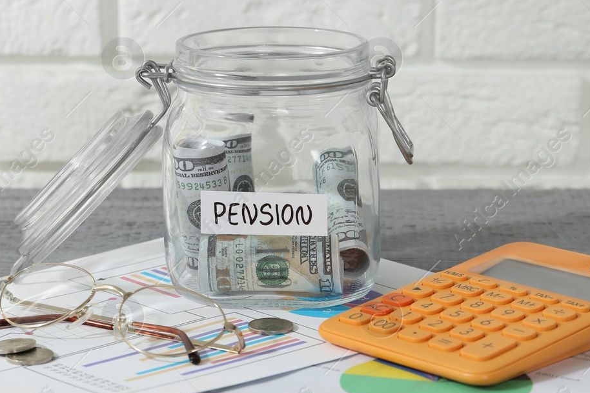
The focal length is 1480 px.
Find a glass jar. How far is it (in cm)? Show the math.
Location: (255, 164)
Edge pixels: (19, 219), (403, 133)
Span in the image = sqrt((403 - 19)^2 + (219 - 133)^2) = 394 px
Physical span: about 20.7 cm
Depth = focal length * physical span / span in the image = 1480 * 20.7 / 394 = 77.8 cm
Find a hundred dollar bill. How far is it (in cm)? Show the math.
Location: (270, 264)
Edge pixels: (199, 262), (341, 266)
Span in the image = sqrt((341 - 199)^2 + (266 - 262)^2) = 142 px
Physical span: about 7.4 cm
Depth = focal length * physical span / span in the image = 1480 * 7.4 / 142 = 77.1 cm
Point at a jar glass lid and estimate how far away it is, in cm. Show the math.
Location: (90, 175)
Edge pixels: (12, 272), (167, 68)
Span in the image = sqrt((167 - 12)^2 + (272 - 68)^2) = 256 px
Physical span: about 14.0 cm
Depth = focal length * physical span / span in the image = 1480 * 14.0 / 256 = 80.9 cm
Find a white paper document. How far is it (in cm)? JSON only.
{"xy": [61, 384], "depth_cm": 67.4}
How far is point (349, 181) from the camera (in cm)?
77.0
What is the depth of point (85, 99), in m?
1.073
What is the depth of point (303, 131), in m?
0.783
